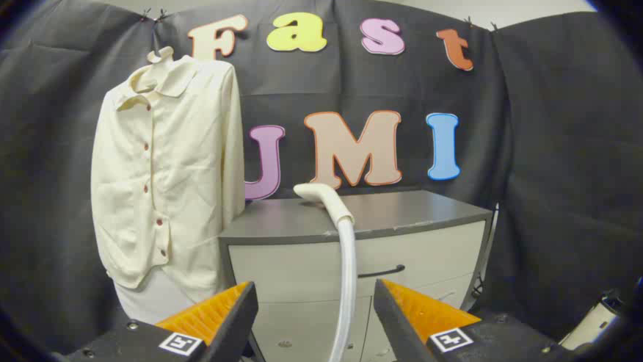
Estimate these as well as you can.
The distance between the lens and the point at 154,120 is 39 centimetres.
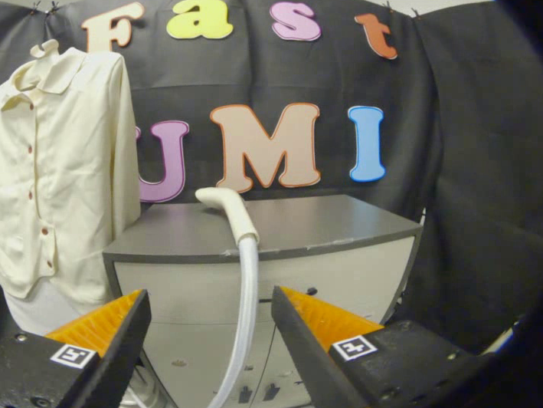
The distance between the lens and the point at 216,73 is 64 centimetres.
